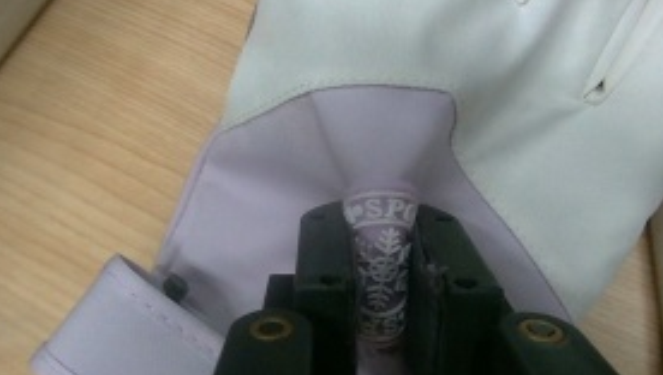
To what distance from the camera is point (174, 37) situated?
231mm

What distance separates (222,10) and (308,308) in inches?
7.50

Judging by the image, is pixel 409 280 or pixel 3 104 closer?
pixel 409 280

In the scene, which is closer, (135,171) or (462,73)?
(462,73)

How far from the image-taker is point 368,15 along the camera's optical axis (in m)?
0.09

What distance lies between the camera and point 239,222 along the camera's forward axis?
11.1cm

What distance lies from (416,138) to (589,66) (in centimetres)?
3.6

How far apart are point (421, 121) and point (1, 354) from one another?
0.18 metres

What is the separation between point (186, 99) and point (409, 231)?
0.15 metres

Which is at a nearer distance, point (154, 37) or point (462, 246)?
point (462, 246)

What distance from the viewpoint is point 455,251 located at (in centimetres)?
8.4

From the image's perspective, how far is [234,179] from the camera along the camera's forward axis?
11.0cm

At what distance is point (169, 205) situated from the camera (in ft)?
0.65

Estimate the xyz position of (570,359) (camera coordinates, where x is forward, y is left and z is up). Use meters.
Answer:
(0.063, -0.029, -0.021)

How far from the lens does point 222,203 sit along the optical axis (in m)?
0.11

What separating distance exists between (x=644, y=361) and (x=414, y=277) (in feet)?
0.38

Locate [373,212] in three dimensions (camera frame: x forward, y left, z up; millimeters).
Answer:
(90, -7, -4)

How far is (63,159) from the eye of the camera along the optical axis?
0.697ft

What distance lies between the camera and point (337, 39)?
9.1cm

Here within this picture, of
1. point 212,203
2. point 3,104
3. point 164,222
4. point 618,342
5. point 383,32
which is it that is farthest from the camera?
point 3,104

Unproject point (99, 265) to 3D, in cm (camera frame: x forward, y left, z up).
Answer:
(19.2, 8.7, -2.9)

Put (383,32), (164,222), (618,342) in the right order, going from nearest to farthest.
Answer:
(383,32), (618,342), (164,222)
